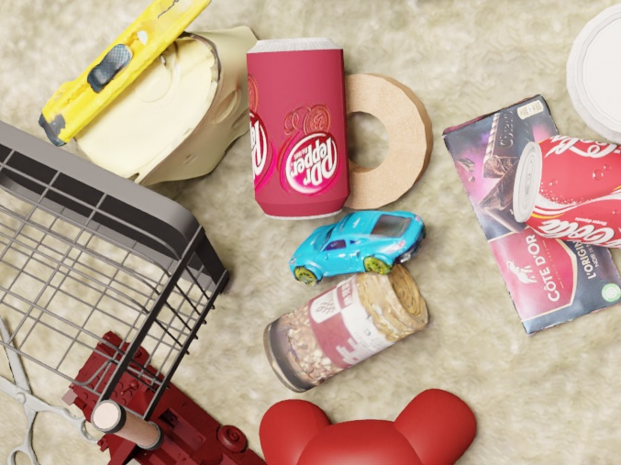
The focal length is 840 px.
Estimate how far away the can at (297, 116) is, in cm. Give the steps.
Opposite edges: (294, 38), (303, 219)
Physical size ≈ 11.8 cm
Size in the image = √((303 - 294)² + (219 - 38)²) = 181 px
Depth = focal length × physical size / size in the image = 840 × 11.8 / 181 = 54.8 cm
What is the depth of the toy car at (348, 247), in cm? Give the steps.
Opposite edges: (292, 254), (425, 234)
Physical size ≈ 9.2 cm
Size in the image = √((425 - 292)² + (254 - 234)²) = 134 px
Depth = focal length × physical size / size in the image = 840 × 9.2 / 134 = 57.7 cm
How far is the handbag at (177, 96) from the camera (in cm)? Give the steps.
Opposite edges: (108, 171), (251, 30)
Physical size ≈ 13.7 cm
Size in the image = √((251 - 108)² + (171 - 30)²) = 201 px
Depth = focal length × physical size / size in the image = 840 × 13.7 / 201 = 57.3 cm
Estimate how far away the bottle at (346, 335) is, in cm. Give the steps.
Opposite edges: (269, 363), (417, 284)
Physical size ≈ 11.8 cm
Size in the image = √((417 - 269)² + (363 - 284)²) = 168 px
Depth = focal length × physical size / size in the image = 840 × 11.8 / 168 = 59.0 cm
